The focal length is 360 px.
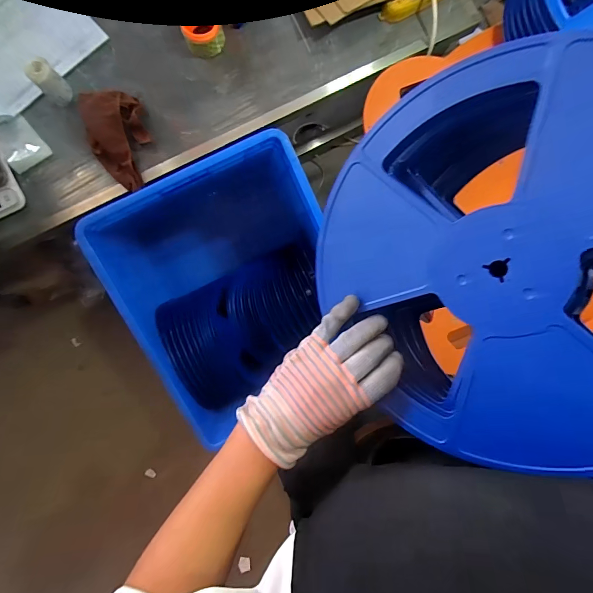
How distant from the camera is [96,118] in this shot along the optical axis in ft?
2.445

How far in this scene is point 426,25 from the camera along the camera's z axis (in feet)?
2.799

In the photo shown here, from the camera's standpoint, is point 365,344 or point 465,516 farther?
point 365,344

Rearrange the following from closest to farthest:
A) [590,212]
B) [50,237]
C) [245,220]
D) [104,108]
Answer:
[590,212], [104,108], [50,237], [245,220]

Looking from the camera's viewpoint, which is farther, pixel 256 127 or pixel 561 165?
pixel 256 127

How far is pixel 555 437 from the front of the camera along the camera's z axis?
0.275m

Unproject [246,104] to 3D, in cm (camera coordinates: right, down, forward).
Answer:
(-11.6, -44.6, 83.4)

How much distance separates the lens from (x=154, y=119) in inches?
31.49

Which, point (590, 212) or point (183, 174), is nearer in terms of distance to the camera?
point (590, 212)

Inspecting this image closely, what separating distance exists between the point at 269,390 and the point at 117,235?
2.168ft

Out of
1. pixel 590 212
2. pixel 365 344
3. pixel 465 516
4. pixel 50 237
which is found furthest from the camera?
pixel 50 237

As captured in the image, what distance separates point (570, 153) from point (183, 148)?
75.0cm

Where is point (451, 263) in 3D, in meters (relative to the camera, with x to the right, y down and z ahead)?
(0.129, -0.028, 0.300)

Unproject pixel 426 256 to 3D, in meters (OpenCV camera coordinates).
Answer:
(0.113, -0.035, 0.310)

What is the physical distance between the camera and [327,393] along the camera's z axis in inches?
12.44

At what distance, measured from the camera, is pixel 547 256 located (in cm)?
26.2

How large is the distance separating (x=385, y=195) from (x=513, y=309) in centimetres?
14.2

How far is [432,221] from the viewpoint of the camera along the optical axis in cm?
30.7

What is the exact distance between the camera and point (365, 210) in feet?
1.110

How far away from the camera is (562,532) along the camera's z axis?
0.198m

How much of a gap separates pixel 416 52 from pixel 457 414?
908 millimetres

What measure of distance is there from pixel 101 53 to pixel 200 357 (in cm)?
72.1

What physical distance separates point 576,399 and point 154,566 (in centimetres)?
35.2
